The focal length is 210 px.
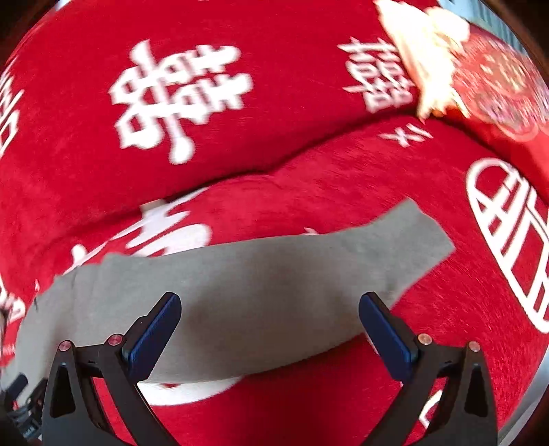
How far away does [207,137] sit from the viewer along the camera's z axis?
242 mm

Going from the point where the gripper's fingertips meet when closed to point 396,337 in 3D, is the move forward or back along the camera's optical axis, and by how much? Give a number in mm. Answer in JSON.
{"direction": "back", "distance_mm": 62}

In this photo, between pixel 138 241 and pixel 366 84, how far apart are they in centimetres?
43.5

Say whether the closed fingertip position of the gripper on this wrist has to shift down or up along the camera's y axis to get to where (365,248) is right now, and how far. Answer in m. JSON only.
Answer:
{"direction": "up", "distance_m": 0.023}

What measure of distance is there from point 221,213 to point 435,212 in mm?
250

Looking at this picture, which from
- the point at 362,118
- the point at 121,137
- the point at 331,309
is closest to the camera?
the point at 331,309

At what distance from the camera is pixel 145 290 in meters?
0.179

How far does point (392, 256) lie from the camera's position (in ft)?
0.551

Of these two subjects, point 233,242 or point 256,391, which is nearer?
point 256,391

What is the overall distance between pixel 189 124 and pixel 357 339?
0.946 ft

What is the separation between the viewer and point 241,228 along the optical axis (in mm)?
229

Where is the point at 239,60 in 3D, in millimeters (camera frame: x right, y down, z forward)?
(-42, -244, 221)

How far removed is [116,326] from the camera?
153mm

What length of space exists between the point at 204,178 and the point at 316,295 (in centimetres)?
21.6

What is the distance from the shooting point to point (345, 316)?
0.143m

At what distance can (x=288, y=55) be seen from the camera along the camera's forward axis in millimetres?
228

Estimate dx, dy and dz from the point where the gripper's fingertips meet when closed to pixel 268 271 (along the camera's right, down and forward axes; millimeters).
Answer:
(-2, -5, 51)

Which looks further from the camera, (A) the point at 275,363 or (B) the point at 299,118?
(B) the point at 299,118

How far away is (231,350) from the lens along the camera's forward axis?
135 mm

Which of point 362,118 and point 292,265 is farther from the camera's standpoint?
point 362,118

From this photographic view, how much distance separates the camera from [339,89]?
25.9cm

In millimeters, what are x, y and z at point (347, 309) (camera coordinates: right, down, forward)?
(59, 57, 147)

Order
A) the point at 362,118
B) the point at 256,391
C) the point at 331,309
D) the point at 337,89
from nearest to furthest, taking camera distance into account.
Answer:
the point at 256,391, the point at 331,309, the point at 337,89, the point at 362,118

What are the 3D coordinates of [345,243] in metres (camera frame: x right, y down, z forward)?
(0.075, 0.008, 0.199)

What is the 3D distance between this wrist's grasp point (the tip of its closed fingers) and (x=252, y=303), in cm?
3.9

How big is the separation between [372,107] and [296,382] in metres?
0.388

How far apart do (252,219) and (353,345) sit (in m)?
0.169
